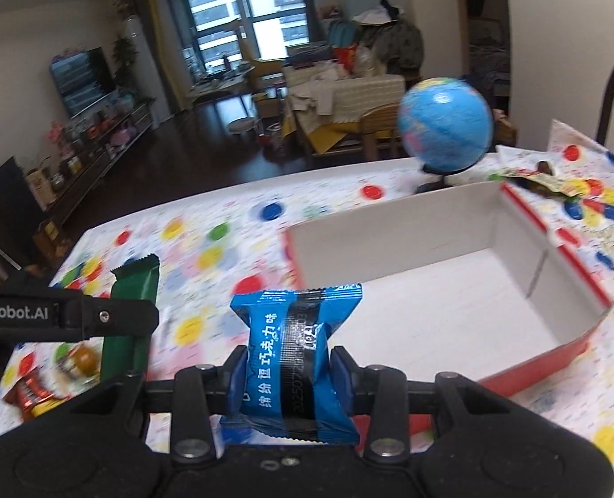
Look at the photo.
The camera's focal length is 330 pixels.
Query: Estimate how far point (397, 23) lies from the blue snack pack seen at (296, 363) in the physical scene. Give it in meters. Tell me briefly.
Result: It comes to 2.16 metres.
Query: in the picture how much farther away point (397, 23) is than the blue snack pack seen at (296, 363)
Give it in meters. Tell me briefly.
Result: 1.51 metres farther.
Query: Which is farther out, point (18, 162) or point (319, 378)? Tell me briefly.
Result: That's point (18, 162).
